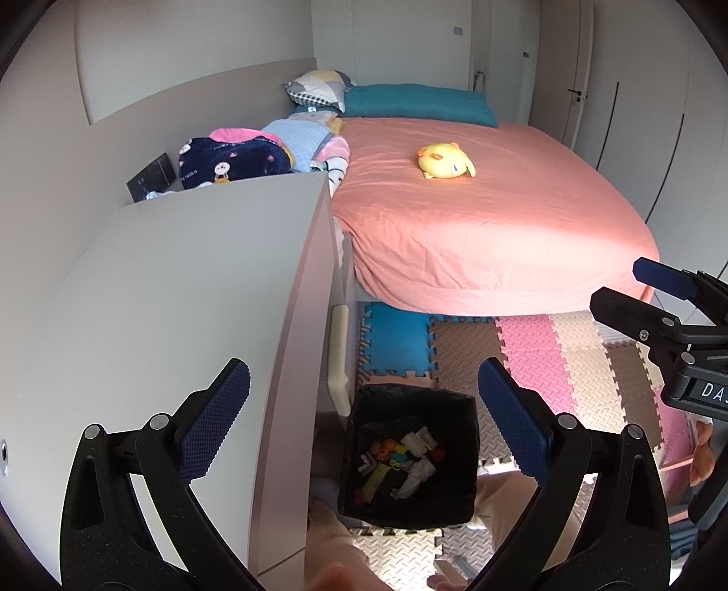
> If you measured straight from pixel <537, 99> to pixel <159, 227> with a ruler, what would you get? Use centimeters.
363.5 cm
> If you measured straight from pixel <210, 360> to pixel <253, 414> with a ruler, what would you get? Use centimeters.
6.1 cm
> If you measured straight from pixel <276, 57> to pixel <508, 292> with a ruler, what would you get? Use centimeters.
176.8 cm
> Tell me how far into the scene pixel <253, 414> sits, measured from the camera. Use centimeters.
16.8 cm
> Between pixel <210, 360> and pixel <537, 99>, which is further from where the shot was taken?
pixel <537, 99>
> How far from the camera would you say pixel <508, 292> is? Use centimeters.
95.1 cm
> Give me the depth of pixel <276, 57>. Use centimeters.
117.1 cm
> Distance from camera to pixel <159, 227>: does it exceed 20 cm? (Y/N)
Y
